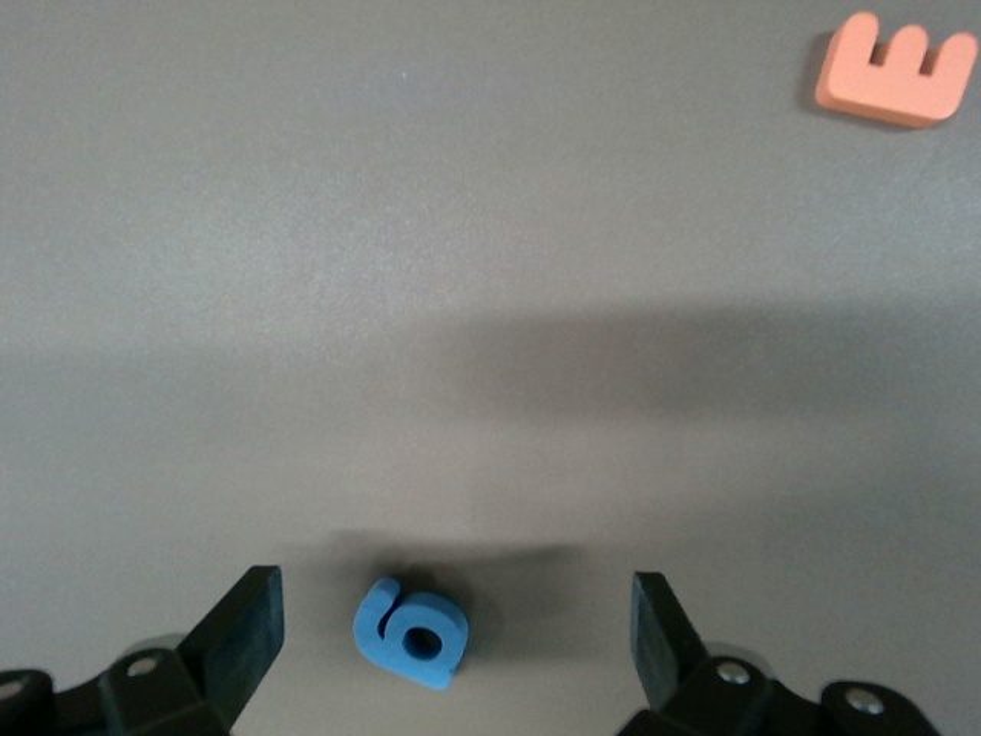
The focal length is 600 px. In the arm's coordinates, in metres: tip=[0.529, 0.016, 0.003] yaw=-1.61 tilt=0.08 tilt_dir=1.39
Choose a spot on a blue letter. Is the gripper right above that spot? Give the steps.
Blue letter: at (411, 632)
Going straight down, the gripper lands at: (463, 582)
Gap right in the image ~ -0.016 m
Gap up in the image ~ -0.016 m
Image right, in the arm's axes = (cos(yaw), sin(yaw)) = (cos(-1.61), sin(-1.61)) = (-0.039, -0.999)
Image up, in the arm's axes = (-sin(yaw), cos(yaw)) = (0.999, -0.039)
Move = gap right * image right + gap up * image up = -0.016 * (-0.039, -0.999) + (-0.016) * (0.999, -0.039) = (-0.015, 0.017) m
New position = tip + move = (0.529, 0.016) + (-0.015, 0.017) = (0.514, 0.033) m
Length of the move = sqrt((-0.015)**2 + 0.017**2) = 0.023 m
Lined up (within 0.02 m)? 0.023 >= 0.02, so no
